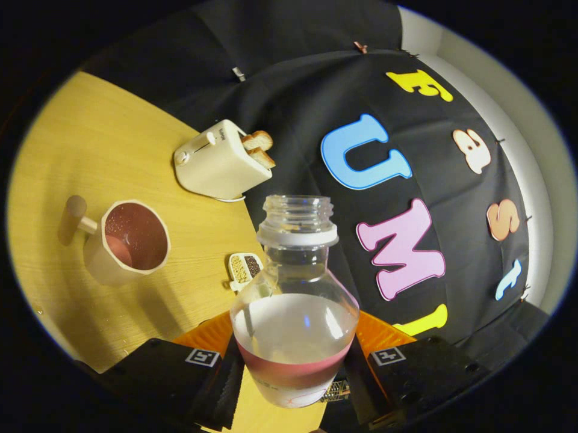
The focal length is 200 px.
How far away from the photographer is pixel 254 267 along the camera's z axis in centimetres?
47.1

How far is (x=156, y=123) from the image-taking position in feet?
1.311

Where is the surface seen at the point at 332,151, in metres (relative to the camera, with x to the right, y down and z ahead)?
(0.161, -0.283, 0.700)

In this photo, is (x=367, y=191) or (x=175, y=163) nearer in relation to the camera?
(x=175, y=163)

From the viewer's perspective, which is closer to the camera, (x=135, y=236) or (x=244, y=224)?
(x=135, y=236)

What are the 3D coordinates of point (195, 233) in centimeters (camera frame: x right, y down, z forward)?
(-20.0, 4.0, 38.7)

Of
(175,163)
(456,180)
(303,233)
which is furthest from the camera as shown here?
(456,180)

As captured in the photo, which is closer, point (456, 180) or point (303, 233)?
point (303, 233)

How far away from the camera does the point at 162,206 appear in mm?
334

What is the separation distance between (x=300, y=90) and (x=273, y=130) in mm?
287

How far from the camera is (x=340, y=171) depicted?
0.689 m

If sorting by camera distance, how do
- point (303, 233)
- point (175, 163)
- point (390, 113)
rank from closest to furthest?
1. point (303, 233)
2. point (175, 163)
3. point (390, 113)

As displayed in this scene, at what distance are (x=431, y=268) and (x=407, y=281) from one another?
4.48 inches

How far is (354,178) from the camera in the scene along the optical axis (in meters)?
0.676

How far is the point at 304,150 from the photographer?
72.6cm

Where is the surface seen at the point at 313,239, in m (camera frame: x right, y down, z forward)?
(0.010, 0.011, 0.081)

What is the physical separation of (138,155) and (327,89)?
82.0 centimetres

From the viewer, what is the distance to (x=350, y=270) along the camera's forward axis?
65.9cm

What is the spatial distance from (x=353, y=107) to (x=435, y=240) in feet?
2.306

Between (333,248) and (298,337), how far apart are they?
0.630m

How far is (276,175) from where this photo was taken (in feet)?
2.446

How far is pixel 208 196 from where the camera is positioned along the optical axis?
50.3 cm

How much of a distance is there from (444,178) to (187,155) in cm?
86.2
